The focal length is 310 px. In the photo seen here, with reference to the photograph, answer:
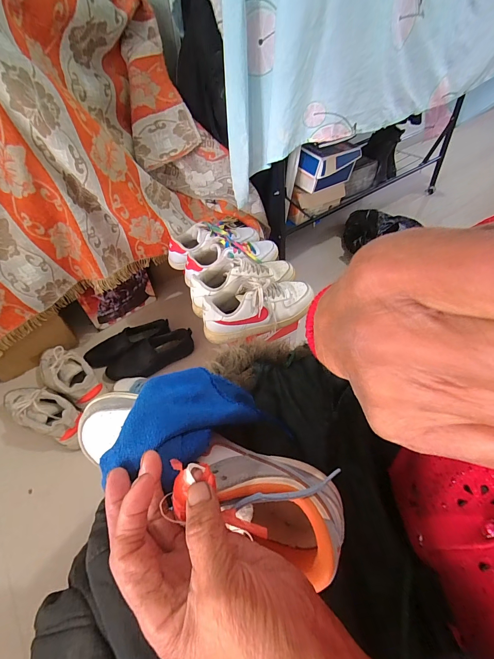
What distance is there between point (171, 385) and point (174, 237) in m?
0.583

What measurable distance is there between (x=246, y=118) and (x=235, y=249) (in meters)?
0.275

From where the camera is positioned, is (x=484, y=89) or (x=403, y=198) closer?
(x=484, y=89)

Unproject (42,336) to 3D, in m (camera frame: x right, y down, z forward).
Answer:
(-0.549, 0.020, 0.833)

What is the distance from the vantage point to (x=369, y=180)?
1018mm

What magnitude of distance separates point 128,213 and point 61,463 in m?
0.583

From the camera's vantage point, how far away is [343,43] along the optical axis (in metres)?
0.575

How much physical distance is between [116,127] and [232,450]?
2.467ft

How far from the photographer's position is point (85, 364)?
78.0 cm

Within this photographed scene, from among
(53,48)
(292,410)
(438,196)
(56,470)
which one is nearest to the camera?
(292,410)

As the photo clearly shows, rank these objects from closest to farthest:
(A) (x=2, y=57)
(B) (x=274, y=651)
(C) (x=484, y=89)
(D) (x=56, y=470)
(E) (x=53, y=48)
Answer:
(B) (x=274, y=651)
(A) (x=2, y=57)
(E) (x=53, y=48)
(D) (x=56, y=470)
(C) (x=484, y=89)

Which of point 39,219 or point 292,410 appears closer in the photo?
point 292,410

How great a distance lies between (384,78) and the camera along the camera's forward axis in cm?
65.2

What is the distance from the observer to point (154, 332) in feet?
3.000

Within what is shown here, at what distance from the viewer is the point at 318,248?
111.8 cm

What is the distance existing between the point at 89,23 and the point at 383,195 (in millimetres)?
1031

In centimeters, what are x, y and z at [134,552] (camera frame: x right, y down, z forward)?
(-6.2, 12.3, 17.2)

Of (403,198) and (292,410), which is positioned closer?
(292,410)

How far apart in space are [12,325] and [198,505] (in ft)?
2.537

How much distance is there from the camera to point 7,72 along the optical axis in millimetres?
464

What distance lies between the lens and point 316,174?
0.845m

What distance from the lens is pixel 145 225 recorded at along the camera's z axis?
736 mm

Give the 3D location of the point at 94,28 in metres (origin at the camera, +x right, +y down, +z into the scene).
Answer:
(-0.270, -0.532, 0.550)
